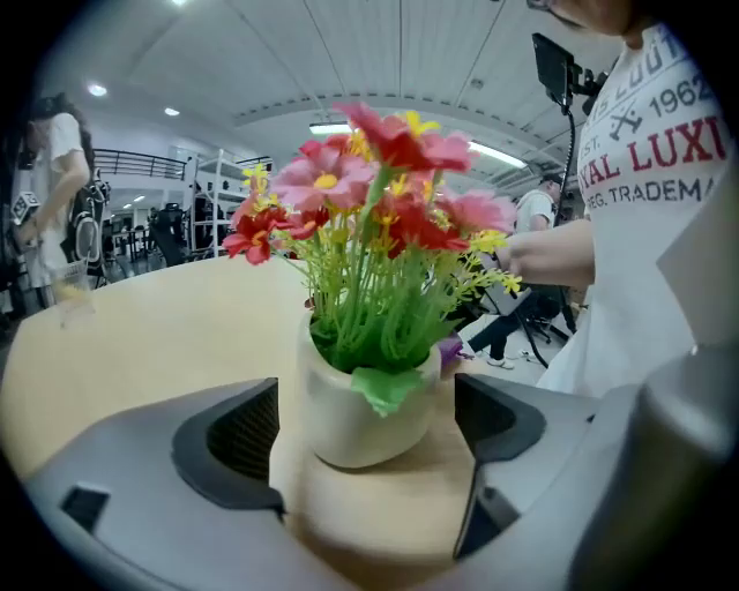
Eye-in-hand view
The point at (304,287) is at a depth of 0.508 meters.
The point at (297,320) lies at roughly 0.339 meters from the camera.
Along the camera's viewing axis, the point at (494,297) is 0.192 meters out.
